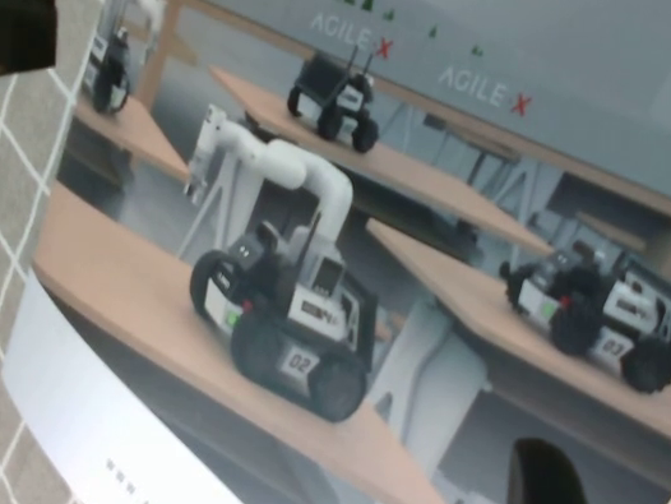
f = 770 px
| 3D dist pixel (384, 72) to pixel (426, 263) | 0.046 m |
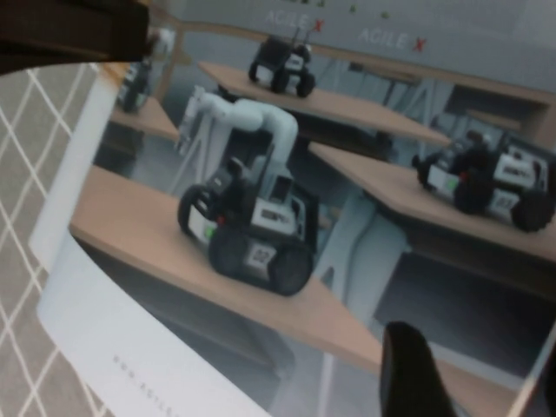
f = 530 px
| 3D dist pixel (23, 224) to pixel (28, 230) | 0.007 m |
